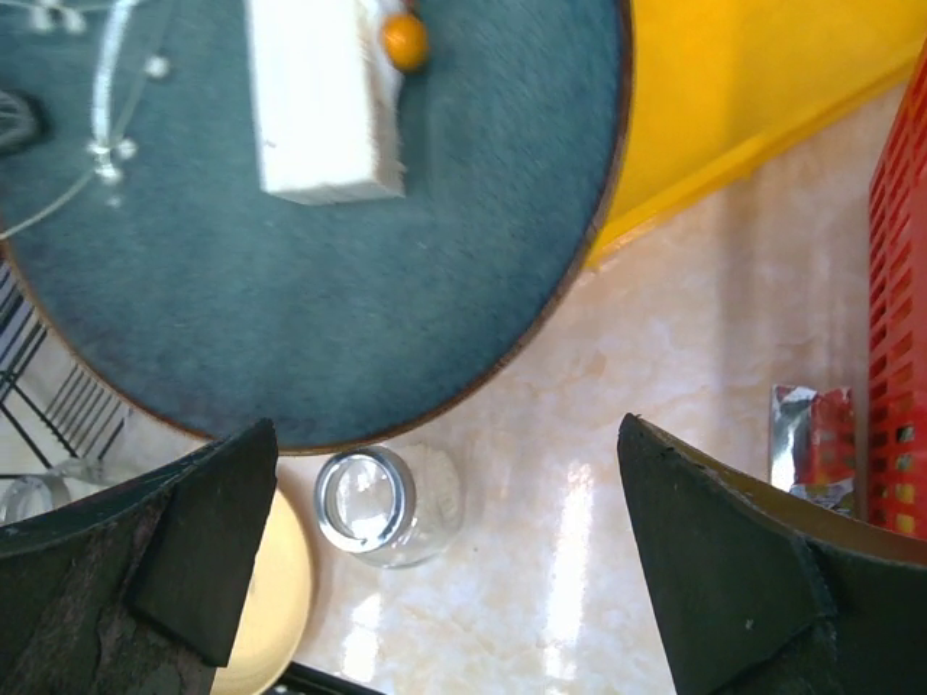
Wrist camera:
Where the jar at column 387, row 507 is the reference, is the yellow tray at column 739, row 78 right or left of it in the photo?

right

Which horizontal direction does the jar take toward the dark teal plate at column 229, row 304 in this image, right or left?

left

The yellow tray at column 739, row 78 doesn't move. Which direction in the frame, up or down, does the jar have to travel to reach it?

up

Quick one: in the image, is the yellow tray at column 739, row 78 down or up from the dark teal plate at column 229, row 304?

up

